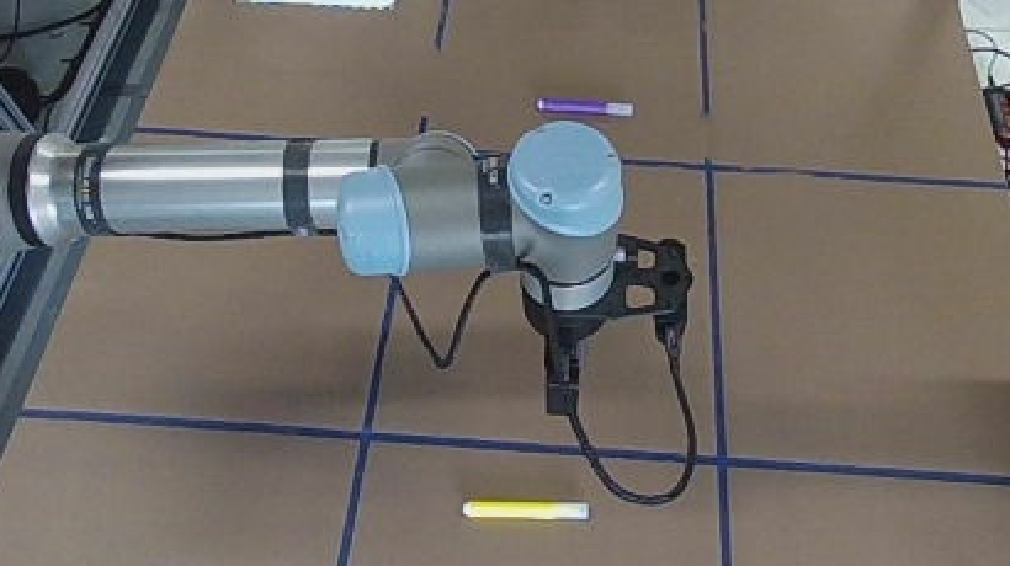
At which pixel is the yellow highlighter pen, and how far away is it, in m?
(545, 510), 0.973 m
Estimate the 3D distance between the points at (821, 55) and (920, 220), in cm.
30.1
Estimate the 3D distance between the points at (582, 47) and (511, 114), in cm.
16.3
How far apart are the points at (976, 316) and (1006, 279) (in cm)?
7.2
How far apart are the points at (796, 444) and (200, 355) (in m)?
0.700
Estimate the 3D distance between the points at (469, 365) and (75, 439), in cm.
44.8
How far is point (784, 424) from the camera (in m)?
1.034
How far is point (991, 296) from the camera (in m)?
1.126
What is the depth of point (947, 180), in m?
1.226
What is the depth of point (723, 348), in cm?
108.7
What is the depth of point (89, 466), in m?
1.007
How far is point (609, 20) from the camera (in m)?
1.400
